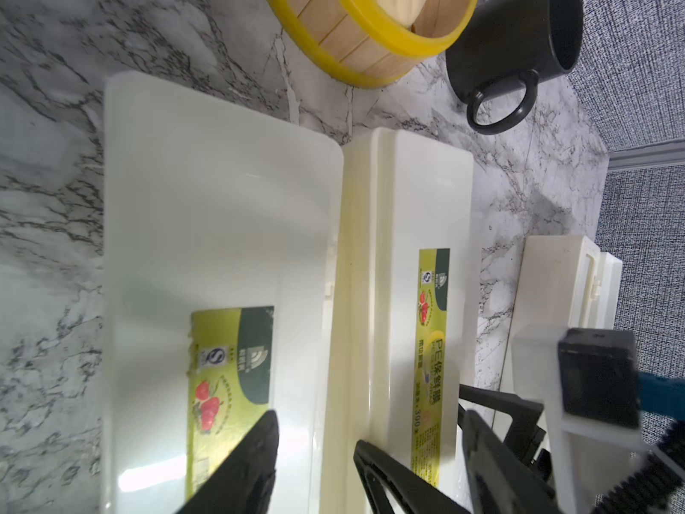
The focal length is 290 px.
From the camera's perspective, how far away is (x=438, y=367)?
151 mm

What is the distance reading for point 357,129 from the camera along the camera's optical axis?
0.779ft

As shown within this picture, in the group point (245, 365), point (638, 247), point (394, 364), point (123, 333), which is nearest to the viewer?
point (123, 333)

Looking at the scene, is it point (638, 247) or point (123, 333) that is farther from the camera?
point (638, 247)

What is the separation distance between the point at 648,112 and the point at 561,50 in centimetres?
44.9

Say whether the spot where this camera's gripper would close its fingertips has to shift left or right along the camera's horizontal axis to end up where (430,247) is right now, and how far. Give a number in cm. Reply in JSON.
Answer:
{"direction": "right", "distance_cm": 3.9}

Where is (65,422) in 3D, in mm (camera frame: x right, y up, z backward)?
(-142, -80, -158)

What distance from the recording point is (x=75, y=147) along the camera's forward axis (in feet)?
0.496

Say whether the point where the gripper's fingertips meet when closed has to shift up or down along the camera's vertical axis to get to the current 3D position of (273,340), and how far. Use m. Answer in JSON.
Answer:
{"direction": "up", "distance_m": 0.019}

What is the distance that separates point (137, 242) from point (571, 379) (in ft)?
0.558

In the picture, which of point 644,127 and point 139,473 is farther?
point 644,127

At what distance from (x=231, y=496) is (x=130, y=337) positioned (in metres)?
0.058

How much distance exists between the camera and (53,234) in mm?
150

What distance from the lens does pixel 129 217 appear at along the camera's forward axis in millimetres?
94

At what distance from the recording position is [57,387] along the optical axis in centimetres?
15.5

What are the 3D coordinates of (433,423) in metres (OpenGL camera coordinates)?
(0.051, -0.086, -0.154)

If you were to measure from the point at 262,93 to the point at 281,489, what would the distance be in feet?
0.695

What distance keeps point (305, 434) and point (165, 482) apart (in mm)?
56

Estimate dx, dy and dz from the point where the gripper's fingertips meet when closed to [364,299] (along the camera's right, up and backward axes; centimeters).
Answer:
(0.4, 3.2, -4.8)

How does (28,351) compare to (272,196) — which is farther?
(28,351)

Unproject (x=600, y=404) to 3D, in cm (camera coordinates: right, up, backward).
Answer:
(10.5, -5.6, -10.7)

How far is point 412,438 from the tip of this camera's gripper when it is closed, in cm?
7.5

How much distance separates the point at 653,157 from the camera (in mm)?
580

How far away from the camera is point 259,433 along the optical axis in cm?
8.4

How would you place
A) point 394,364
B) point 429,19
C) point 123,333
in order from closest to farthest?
point 123,333, point 394,364, point 429,19

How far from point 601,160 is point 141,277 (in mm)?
807

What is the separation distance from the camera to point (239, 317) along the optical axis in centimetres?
11.3
